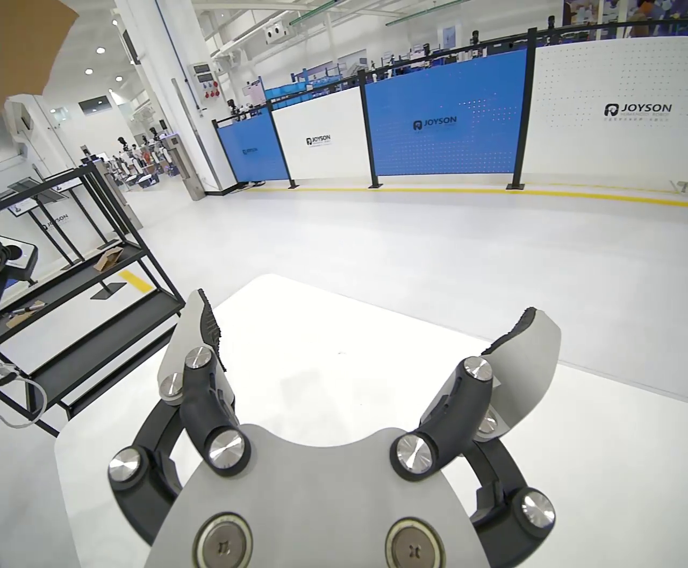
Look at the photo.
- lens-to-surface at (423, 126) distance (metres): 2.3
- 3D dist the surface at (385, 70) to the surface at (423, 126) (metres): 0.6
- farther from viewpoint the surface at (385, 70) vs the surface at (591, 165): surface at (385, 70)
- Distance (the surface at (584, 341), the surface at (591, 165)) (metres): 1.7
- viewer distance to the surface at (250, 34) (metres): 4.2
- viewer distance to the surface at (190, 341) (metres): 0.1
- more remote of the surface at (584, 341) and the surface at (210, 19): surface at (210, 19)
